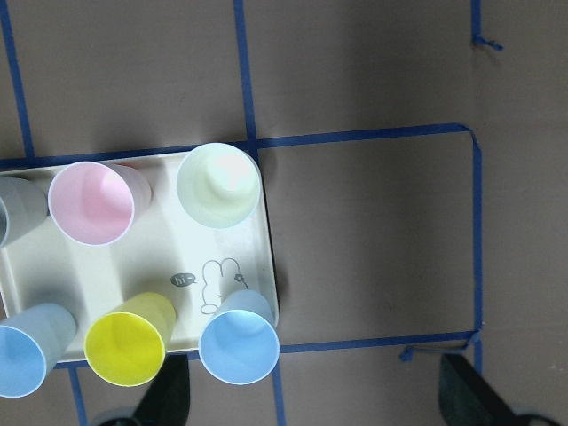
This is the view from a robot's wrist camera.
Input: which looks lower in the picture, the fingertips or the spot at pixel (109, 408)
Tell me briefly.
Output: The spot at pixel (109, 408) is lower in the picture.
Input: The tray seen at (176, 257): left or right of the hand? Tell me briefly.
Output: The answer is left.
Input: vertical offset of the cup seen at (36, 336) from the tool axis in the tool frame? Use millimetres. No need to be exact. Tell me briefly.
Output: Move 86 mm down.
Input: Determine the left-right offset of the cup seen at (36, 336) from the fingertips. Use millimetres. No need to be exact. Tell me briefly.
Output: Probably 255 mm left.
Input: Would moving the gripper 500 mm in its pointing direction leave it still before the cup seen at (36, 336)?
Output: No
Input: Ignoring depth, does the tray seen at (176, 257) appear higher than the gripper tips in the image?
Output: Yes.
